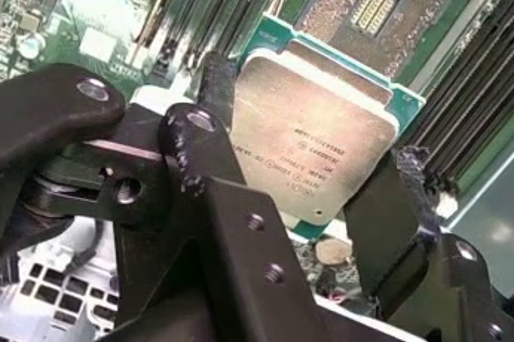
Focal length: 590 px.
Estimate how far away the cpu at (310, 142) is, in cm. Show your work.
Real size ≈ 4.2 cm
Endpoints: (235, 87), (363, 181)
Apparent size = sqrt((363 - 235)^2 + (181 - 87)^2) = 159 px
Distance from the camera = focal length * real size / apparent size = 590 * 4.2 / 159 = 15.6 cm
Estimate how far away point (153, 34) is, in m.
0.245
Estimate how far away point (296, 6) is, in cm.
24.0
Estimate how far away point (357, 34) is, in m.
0.245
